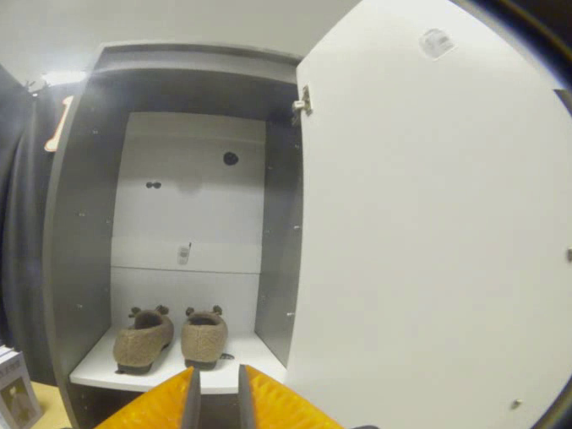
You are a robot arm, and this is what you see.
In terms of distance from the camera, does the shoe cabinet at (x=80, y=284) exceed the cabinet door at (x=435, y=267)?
yes
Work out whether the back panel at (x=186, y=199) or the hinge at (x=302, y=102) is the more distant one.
The back panel is more distant.
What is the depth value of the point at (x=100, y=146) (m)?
It's about 0.40 metres away.
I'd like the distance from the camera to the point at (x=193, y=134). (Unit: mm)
638 millimetres from the camera.
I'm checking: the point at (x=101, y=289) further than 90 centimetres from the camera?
no
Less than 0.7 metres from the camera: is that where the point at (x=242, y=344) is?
yes
